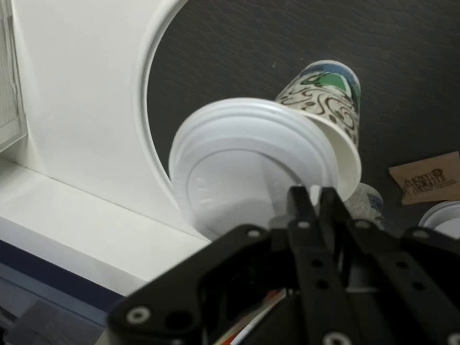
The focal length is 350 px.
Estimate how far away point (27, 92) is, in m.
0.505
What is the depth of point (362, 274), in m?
0.109
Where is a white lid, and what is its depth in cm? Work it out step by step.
Location: (250, 150)
Edge pixels: (176, 199), (312, 123)
Size in pixels = sqrt((312 - 176)^2 + (199 - 123)^2) = 156 px
Physical size ≈ 8.0 cm
Distance from the camera = focal length * physical size / size in pixels = 350 * 8.0 / 156 = 17.9 cm
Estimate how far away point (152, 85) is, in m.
0.400
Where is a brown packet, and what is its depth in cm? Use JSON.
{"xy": [431, 180], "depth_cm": 32.5}
